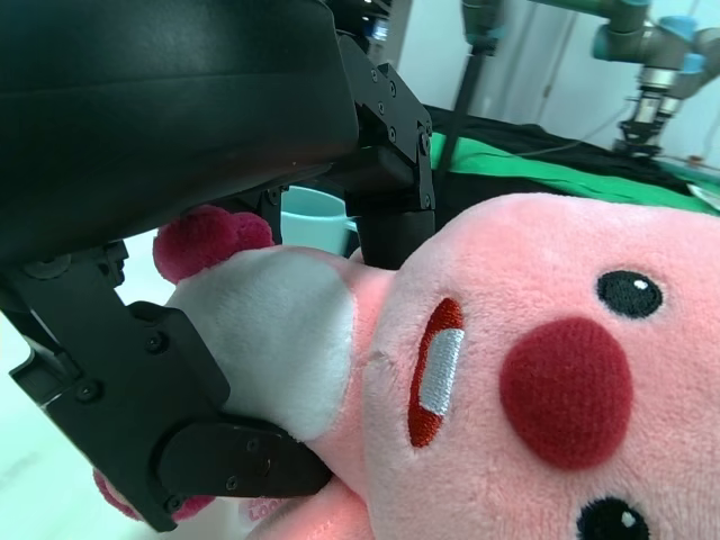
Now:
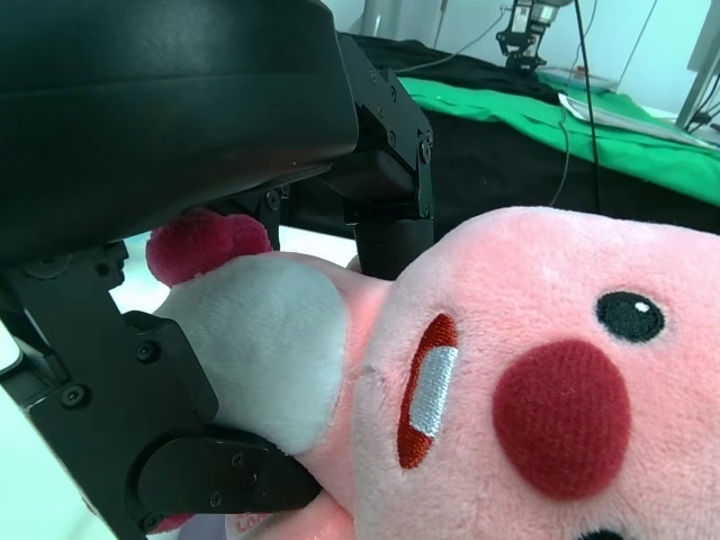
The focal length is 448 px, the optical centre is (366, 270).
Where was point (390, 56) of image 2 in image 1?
[513, 139]
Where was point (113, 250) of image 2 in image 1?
on the gripper
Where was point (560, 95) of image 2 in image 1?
[691, 186]
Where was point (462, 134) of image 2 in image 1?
hidden
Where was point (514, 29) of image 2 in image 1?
[639, 119]
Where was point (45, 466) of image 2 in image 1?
out of view
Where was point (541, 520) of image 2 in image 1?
moved
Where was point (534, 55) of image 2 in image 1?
[653, 144]
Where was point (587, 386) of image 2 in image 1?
moved
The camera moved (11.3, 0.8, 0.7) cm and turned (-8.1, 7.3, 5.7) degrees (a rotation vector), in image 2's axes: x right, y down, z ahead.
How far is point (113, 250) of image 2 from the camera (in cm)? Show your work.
Match in image 1: it moves with the camera, so can't triangulate
Depth by eye ≈ 7.5 cm
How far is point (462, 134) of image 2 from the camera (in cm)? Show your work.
Match in image 1: hidden, so can't triangulate
Depth by eye ≈ 69.8 cm
